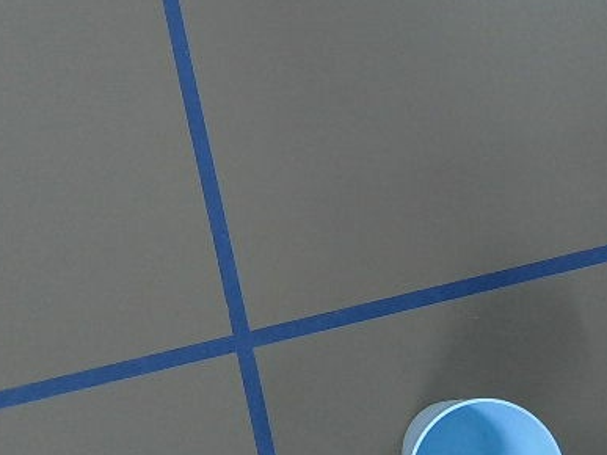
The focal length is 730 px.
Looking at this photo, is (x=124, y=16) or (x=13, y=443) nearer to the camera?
(x=13, y=443)

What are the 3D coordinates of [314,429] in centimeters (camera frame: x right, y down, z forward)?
(0.7, 11.9, 44.1)

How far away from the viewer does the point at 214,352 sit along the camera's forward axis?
444 millimetres

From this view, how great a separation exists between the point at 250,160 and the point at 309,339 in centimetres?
11.6

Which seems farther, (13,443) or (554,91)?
(554,91)

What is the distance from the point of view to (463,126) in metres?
0.462

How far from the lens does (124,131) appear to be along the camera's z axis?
0.457m

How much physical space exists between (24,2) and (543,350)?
0.394 meters

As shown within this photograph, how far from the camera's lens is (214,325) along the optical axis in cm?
44.5

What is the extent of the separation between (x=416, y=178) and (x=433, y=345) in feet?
0.342

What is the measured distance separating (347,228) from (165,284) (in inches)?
4.57

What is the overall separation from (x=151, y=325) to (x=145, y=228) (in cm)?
5.9

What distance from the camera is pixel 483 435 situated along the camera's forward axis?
1.439ft

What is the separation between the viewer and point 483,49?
0.468 metres

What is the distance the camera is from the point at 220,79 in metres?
0.462

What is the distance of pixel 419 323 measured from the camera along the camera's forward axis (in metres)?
0.448

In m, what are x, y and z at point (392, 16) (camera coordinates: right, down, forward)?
(0.059, -0.138, 0.469)

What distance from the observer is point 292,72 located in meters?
0.464

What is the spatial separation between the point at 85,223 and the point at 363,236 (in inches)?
6.71

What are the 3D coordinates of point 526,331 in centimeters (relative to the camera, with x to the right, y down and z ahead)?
(13.7, 6.4, 44.9)
